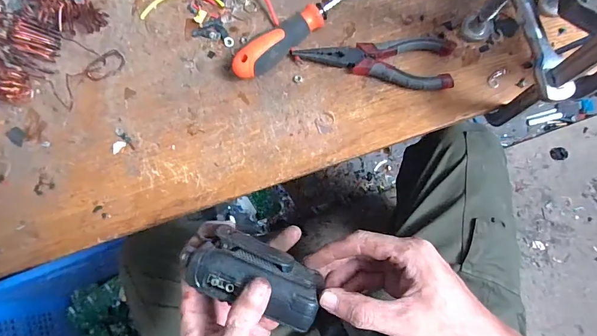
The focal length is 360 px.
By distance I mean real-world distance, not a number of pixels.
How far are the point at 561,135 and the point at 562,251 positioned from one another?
12.83 inches

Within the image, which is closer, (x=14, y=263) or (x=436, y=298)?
(x=436, y=298)

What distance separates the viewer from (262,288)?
0.243 meters

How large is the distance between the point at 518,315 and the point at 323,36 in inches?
16.35

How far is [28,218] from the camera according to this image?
0.388m

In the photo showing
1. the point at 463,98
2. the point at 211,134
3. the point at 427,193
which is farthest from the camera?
the point at 427,193

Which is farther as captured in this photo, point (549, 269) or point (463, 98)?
point (549, 269)

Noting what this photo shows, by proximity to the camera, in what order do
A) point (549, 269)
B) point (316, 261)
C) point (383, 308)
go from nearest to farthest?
point (383, 308)
point (316, 261)
point (549, 269)

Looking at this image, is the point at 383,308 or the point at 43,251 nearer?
the point at 383,308

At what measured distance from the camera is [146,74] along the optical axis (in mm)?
394

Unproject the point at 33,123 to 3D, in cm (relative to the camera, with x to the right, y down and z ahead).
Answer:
(-28.0, -4.7, 40.3)

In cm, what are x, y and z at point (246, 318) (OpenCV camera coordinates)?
(-3.4, 9.9, 24.1)

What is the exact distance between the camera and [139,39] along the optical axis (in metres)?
0.401

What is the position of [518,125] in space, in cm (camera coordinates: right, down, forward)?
(66.9, -12.8, 102.7)

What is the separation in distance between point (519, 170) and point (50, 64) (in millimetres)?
1062

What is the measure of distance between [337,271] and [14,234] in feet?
1.087

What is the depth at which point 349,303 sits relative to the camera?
9.58 inches

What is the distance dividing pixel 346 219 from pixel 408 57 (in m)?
0.741

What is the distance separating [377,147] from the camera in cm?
34.4

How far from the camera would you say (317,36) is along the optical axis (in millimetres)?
369

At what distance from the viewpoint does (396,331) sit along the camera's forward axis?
23.7 cm

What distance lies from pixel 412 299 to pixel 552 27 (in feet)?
0.987

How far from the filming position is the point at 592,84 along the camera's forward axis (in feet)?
1.028
